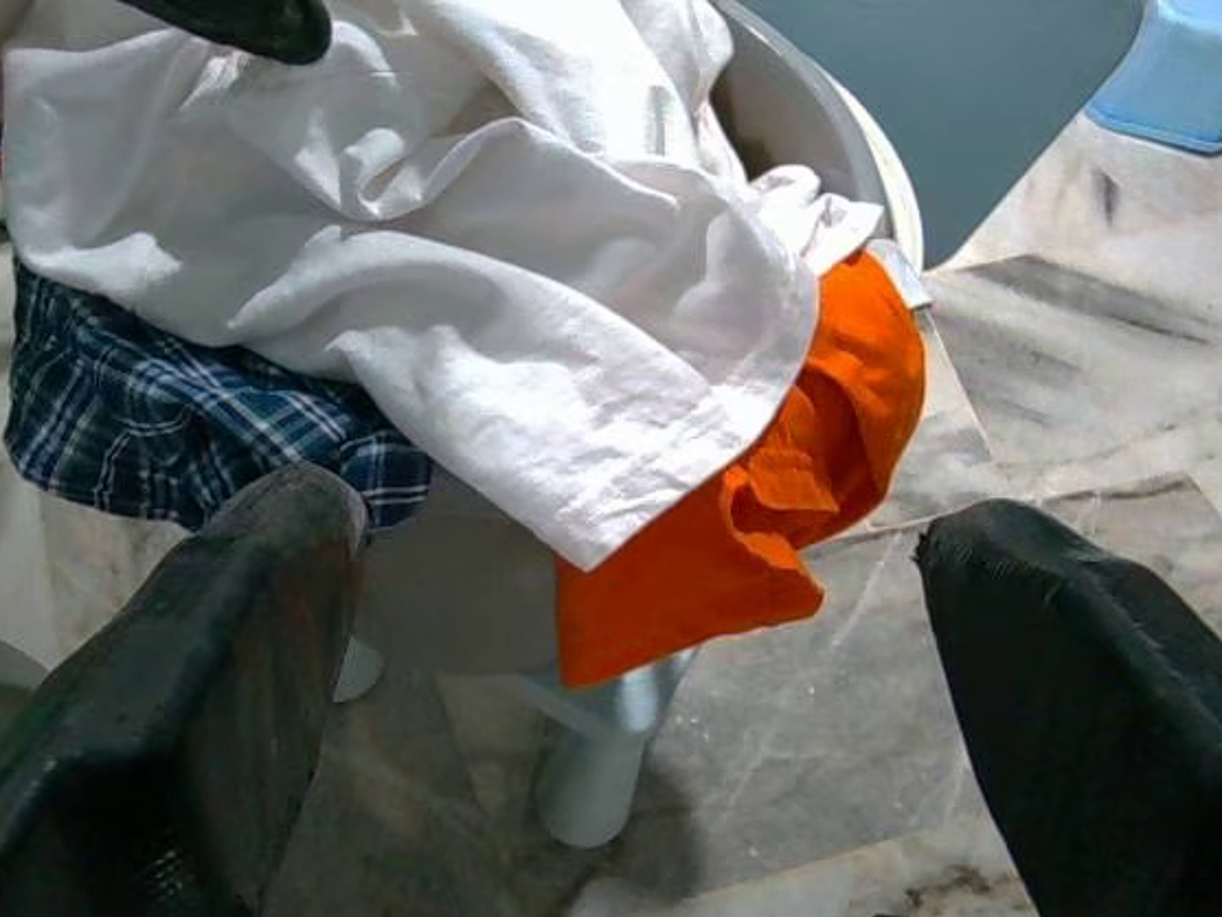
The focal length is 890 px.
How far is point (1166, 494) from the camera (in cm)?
106.1
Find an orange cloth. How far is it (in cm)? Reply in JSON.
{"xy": [760, 516], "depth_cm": 28.5}
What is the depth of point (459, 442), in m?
0.26
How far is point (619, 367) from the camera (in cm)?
26.3
